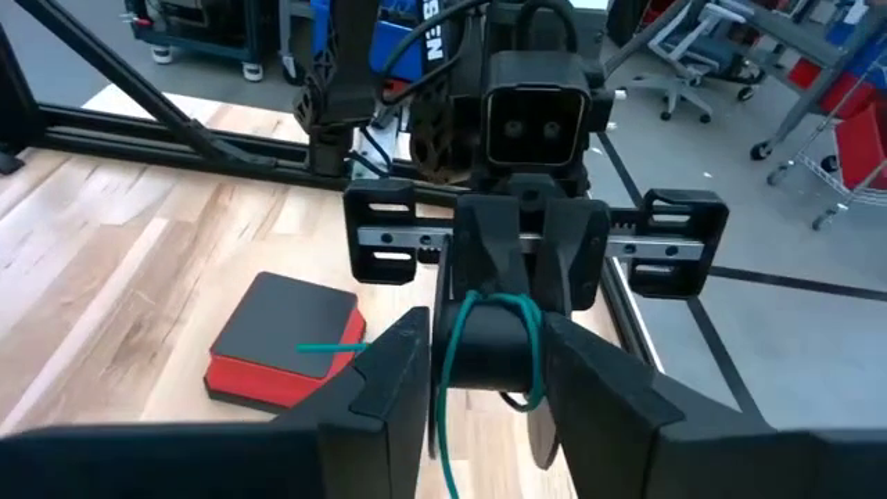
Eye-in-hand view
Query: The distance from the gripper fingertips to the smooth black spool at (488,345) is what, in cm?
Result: Distance is 2.0 centimetres.
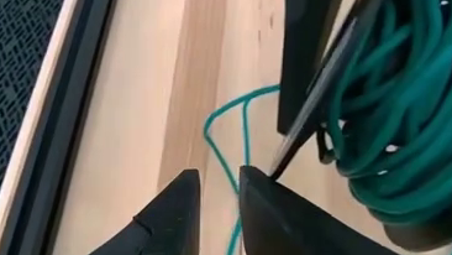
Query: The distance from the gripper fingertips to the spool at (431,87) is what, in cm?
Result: Distance is 5.6 centimetres.
